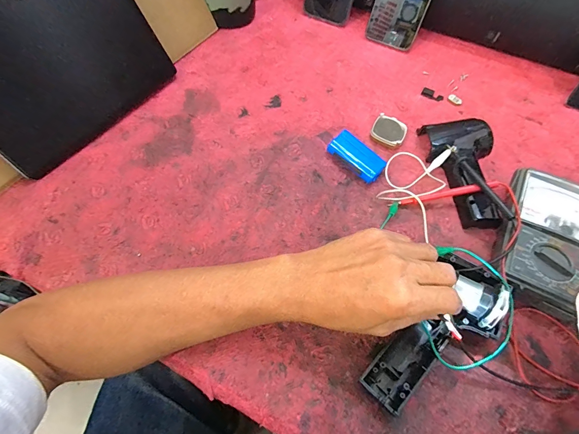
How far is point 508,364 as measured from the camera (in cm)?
31.2

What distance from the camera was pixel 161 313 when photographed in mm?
266

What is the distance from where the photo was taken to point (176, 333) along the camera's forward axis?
10.52 inches

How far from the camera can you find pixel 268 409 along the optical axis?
0.940 ft

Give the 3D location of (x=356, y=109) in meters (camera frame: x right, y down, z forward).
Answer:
(0.090, -0.144, 0.460)

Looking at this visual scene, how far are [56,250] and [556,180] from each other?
534 millimetres

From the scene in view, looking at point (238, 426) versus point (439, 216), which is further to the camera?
point (238, 426)

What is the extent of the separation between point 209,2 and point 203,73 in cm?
11.4

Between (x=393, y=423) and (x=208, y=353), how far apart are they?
0.549 ft

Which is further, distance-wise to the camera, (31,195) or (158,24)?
(158,24)

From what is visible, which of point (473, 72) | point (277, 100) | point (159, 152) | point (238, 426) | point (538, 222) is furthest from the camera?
point (238, 426)

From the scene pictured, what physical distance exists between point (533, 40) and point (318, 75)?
13.12 inches

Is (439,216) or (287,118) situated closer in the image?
(439,216)

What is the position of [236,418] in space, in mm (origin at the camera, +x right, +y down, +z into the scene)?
(-137, 516, 874)

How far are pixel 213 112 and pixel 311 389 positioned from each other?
1.142 ft

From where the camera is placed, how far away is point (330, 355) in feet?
1.02

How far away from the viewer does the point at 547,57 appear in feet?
1.70

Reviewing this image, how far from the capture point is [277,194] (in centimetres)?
37.9

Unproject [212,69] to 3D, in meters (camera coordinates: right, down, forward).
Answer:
(-0.111, -0.214, 0.495)

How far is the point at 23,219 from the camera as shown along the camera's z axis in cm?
34.4

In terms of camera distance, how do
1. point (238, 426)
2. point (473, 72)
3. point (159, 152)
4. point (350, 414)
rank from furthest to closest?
point (238, 426), point (473, 72), point (159, 152), point (350, 414)

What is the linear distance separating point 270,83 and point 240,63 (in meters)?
0.07

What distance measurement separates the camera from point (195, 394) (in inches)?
33.23
